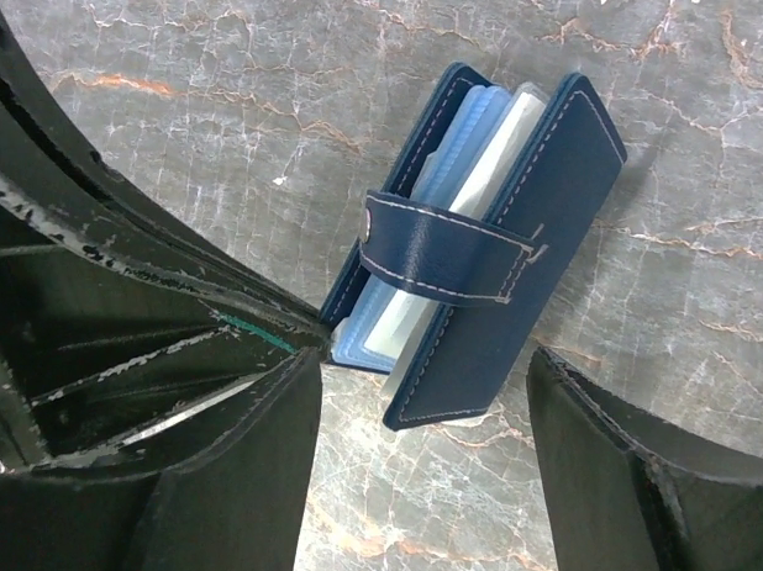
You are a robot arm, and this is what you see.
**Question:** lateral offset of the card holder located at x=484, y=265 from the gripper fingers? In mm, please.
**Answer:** My estimate is 15 mm right.

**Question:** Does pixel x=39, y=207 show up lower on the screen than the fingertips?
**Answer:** No.

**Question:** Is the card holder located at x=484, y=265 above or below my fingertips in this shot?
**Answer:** In the shot, the card holder located at x=484, y=265 is above the fingertips.

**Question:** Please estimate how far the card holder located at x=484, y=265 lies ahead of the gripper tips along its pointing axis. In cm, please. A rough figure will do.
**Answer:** 1 cm along the approach axis.

